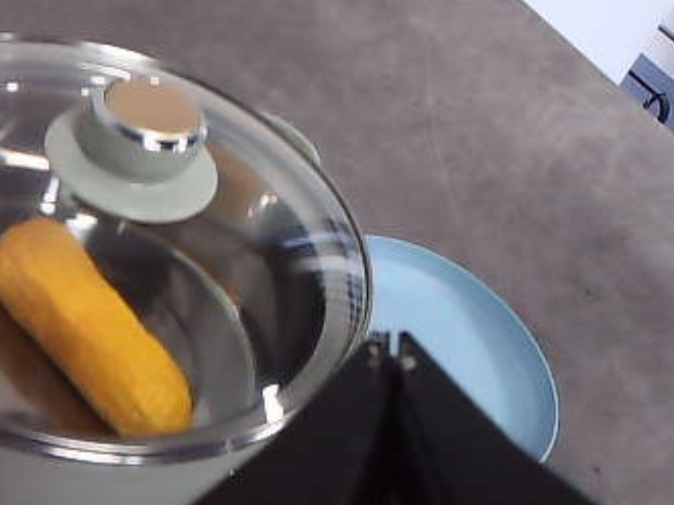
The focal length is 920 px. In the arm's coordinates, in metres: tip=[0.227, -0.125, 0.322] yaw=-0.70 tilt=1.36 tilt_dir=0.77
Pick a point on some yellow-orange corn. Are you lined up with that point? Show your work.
Yellow-orange corn: pixel (92, 324)
Where the gripper would land if lowered straight down: below the image
Offset right in the image ≈ -0.047 m
Offset up in the image ≈ 0.203 m
Image right, in the arm's axes = (cos(yaw), sin(yaw)) = (cos(-0.70), sin(-0.70)) = (0.765, -0.644)
Image up, in the arm's axes = (-sin(yaw), cos(yaw)) = (0.644, 0.765)
Move = offset right · image right + offset up · image up = -0.047 · (0.765, -0.644) + 0.203 · (0.644, 0.765) = (0.095, 0.186) m
Goal = tip + move = (0.227, -0.125) + (0.095, 0.186) = (0.322, 0.061) m
Length of the move = √(0.095² + 0.186²) = 0.209 m
Lined up (within 0.02 m)? 0.209 ≥ 0.02, so no
